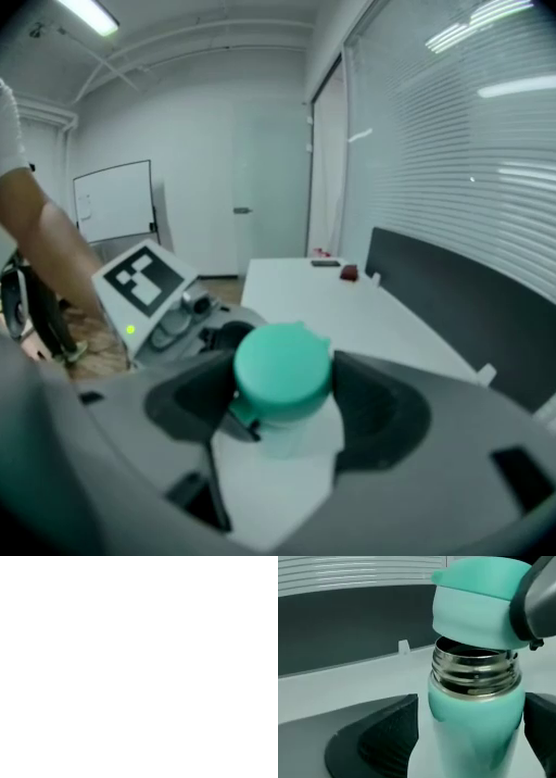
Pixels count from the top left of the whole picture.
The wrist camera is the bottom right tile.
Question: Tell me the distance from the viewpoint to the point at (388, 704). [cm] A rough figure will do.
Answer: Around 8 cm.

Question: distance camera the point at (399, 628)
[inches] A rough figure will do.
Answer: Around 23 in.

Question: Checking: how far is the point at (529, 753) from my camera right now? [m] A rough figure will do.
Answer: Around 0.20 m.

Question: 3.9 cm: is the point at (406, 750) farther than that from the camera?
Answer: Yes.

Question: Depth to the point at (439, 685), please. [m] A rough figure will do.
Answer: Around 0.07 m.

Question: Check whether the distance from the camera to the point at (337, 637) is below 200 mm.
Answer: No.

